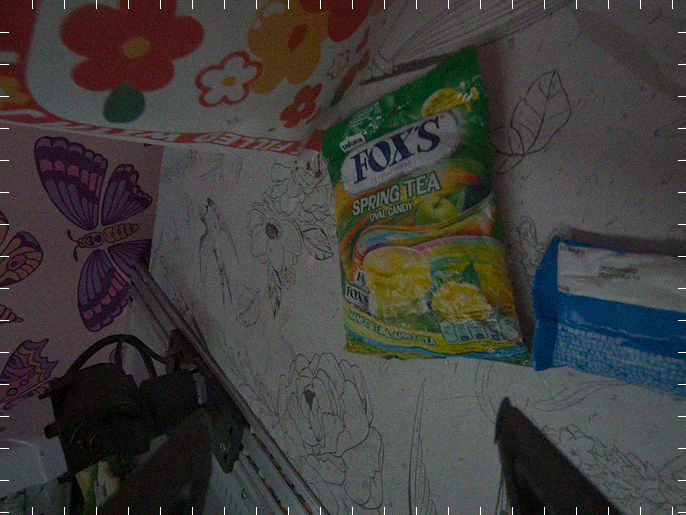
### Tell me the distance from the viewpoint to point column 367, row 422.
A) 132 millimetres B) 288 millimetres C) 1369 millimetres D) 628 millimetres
B

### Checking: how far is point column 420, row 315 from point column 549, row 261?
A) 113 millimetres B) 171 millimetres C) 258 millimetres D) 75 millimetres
D

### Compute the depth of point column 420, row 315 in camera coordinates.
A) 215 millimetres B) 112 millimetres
A

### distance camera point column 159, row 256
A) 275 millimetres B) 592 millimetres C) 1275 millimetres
B

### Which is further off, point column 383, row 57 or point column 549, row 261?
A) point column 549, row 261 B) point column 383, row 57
B

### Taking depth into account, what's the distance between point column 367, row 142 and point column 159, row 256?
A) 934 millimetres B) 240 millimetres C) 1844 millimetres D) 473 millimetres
D

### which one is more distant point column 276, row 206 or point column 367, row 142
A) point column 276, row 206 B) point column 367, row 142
A

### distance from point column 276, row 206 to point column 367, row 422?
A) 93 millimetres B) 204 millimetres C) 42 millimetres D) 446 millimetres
B

